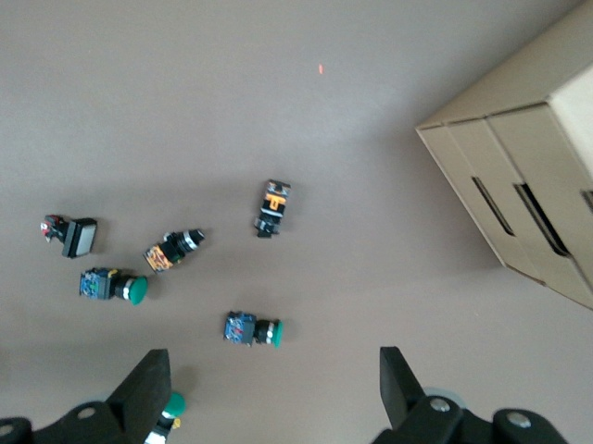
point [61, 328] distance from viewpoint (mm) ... 509
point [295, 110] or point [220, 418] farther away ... point [220, 418]
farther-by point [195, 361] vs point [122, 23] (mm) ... 85
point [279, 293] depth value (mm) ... 513
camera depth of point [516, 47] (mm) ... 462
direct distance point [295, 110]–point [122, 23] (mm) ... 238
